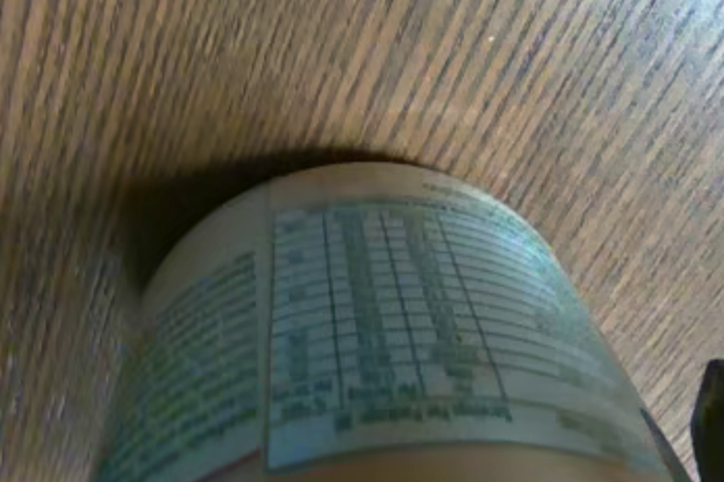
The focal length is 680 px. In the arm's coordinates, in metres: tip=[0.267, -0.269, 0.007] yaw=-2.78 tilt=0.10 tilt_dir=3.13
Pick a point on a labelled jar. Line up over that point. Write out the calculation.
Labelled jar: at (377, 320)
Where the gripper would land: (339, 315)
Gap right in the image ≈ 0.001 m
Gap up in the image ≈ 0.031 m
Image right, in the arm's axes = (cos(yaw), sin(yaw)) = (cos(-2.78), sin(-2.78)) = (-0.935, -0.354)
Image up, in the arm's axes = (-sin(yaw), cos(yaw)) = (0.354, -0.935)
Move = gap right × image right + gap up × image up = 0.001 × (-0.935, -0.354) + 0.031 × (0.354, -0.935) = (0.010, -0.029) m
Target = tip + move = (0.267, -0.269) + (0.010, -0.029) = (0.277, -0.298) m
Distance to move = √(0.010² + (-0.029)²) = 0.031 m
Already lined up (within 0.02 m)? 0.031 ≥ 0.02, so no
